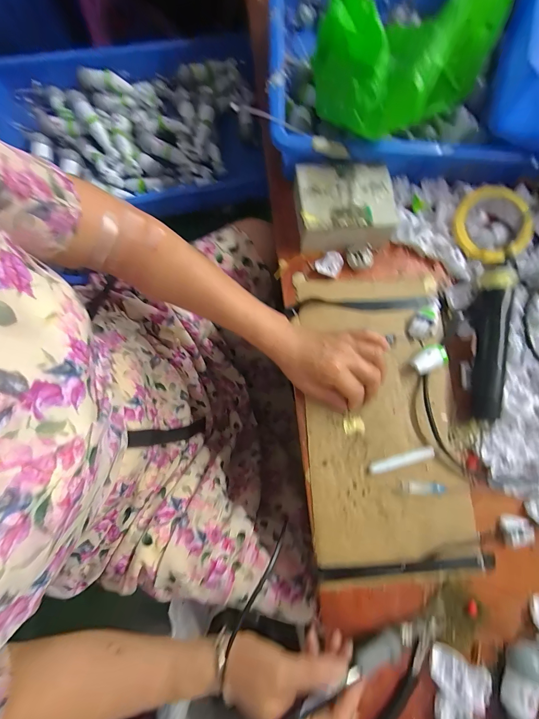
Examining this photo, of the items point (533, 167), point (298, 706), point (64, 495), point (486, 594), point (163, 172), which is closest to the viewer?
point (64, 495)

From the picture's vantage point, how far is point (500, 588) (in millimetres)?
331

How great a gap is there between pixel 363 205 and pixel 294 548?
46.0 cm

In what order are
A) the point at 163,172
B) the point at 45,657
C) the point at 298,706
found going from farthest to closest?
the point at 163,172
the point at 45,657
the point at 298,706

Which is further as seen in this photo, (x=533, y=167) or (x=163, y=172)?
(x=163, y=172)

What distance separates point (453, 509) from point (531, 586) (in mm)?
119

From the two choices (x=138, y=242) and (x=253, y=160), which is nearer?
(x=138, y=242)

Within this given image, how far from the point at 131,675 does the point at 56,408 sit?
258 mm

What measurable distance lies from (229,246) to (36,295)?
12.79 inches

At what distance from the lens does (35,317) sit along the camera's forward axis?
0.215 metres

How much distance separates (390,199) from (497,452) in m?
0.348

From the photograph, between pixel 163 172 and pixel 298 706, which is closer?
pixel 298 706

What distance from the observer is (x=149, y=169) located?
27.18 inches

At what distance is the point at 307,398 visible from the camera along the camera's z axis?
387 millimetres

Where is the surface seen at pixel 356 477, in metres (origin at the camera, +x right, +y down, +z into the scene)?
(0.107, 0.142, 0.364)

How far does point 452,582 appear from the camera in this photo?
0.332 meters

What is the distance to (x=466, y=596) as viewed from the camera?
1.078ft

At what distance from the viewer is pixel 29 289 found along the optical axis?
21.4cm

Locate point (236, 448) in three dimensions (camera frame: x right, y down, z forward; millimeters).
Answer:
(-56, 173, 599)

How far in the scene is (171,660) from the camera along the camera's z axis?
0.289 meters

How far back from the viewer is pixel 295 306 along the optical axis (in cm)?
42.1

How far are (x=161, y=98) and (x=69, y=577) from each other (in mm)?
886

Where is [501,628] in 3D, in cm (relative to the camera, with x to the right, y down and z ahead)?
(26.1, 30.1, 32.1)
